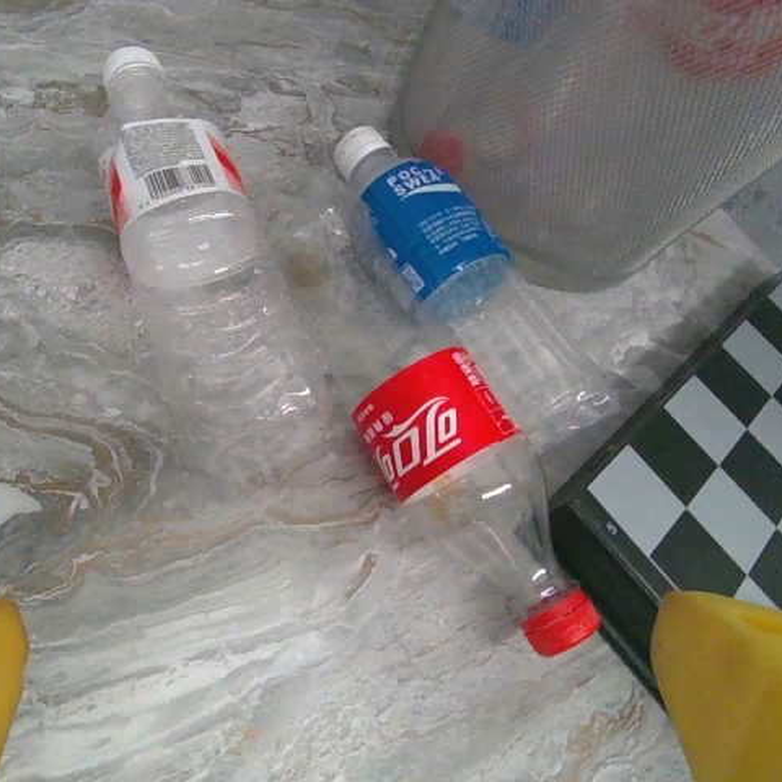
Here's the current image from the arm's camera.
Query: If the photo were rotated a quarter turn counterclockwise, would the red cap at (564, 623) end up nearer the top or bottom?
Result: top
Query: To push the red cap at (564, 623) toward the gripper, which side of it should your hand go on, right or left, as seen from the camera?
Result: right
